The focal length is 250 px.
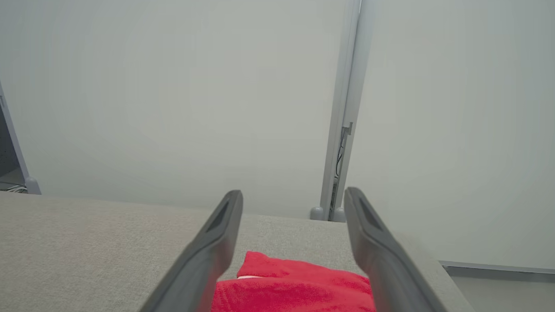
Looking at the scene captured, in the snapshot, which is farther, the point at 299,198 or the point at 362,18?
the point at 299,198

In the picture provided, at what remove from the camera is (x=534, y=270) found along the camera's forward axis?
818 millimetres

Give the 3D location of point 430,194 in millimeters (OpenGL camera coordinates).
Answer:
(462, -114, -732)

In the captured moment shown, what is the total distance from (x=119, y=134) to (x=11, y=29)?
36.7cm

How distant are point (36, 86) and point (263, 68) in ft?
2.089

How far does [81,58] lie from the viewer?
0.698 metres

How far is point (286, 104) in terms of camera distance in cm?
69.3

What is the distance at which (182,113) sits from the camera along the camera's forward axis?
0.726m

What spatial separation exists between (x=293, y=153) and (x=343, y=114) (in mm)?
176

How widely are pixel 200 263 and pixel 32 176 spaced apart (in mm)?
1062

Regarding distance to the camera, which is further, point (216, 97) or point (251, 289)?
point (216, 97)

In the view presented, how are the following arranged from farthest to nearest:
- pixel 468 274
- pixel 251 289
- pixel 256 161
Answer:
pixel 468 274
pixel 256 161
pixel 251 289

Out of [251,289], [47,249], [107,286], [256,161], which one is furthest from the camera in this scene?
[256,161]

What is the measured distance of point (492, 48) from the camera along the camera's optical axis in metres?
0.605

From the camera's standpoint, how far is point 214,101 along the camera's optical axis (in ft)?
2.325

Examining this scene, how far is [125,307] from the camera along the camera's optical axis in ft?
0.872

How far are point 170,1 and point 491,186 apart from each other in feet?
3.305

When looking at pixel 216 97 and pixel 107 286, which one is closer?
pixel 107 286

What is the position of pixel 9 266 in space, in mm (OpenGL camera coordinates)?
(-350, -144, -321)

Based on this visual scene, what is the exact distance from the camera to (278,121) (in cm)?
70.8

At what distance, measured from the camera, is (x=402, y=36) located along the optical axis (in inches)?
24.45

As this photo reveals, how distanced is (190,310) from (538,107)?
0.929m

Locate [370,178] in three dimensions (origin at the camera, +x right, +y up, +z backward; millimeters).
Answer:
(274, -65, -732)
